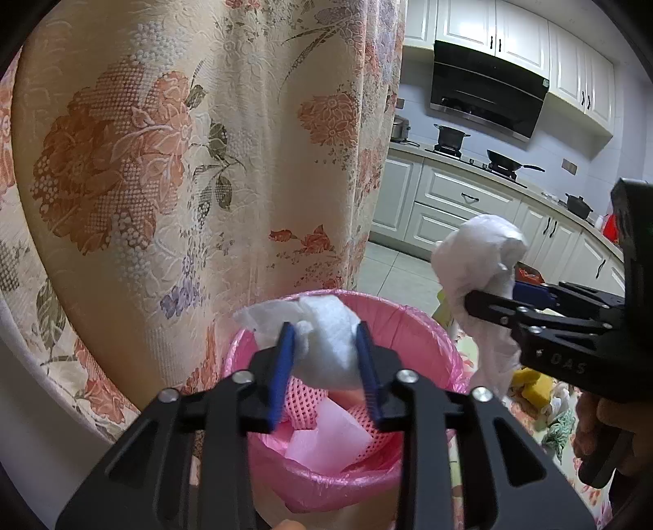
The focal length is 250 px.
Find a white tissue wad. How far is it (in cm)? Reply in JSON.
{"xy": [327, 347], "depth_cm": 10.7}
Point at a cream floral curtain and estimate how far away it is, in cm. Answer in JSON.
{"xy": [184, 163], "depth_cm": 12.1}
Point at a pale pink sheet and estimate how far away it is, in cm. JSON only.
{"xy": [327, 440], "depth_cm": 25.2}
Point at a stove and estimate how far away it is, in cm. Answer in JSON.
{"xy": [447, 151], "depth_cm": 151.2}
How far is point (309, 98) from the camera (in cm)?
21.6
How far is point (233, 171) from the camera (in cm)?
19.0
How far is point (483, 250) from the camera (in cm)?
14.1
